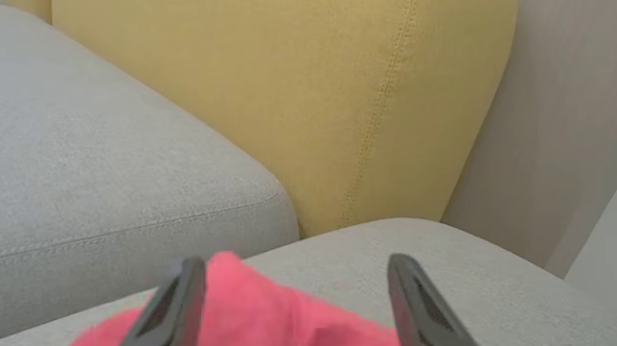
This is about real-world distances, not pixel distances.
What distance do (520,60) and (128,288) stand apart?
656 millimetres

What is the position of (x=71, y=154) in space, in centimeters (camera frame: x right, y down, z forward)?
(-25.2, -2.0, 50.0)

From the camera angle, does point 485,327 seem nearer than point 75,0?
Yes

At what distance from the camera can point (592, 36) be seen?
687mm

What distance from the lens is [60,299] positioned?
0.401 metres

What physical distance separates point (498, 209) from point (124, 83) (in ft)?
2.155

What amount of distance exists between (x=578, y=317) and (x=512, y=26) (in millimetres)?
445

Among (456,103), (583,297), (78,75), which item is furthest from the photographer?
(78,75)

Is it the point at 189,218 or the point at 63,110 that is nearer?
the point at 189,218

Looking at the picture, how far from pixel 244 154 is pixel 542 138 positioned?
0.457 meters

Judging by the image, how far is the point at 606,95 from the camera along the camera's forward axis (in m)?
0.680

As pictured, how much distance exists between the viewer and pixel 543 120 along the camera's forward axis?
29.11 inches

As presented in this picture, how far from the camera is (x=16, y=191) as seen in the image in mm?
424

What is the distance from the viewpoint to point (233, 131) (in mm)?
758

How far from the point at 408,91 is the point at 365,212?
17.3 cm

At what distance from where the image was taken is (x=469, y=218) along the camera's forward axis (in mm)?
833

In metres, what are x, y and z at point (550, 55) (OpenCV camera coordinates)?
(0.357, -0.172, 0.727)

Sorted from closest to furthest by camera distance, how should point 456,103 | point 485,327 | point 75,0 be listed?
point 485,327, point 456,103, point 75,0

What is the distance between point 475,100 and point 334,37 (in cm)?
23.7

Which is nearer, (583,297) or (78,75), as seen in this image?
(583,297)

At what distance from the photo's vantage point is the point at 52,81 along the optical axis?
0.693 m

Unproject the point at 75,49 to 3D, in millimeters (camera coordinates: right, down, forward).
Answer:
(-449, -238, 926)

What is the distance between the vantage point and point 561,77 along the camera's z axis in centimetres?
71.9
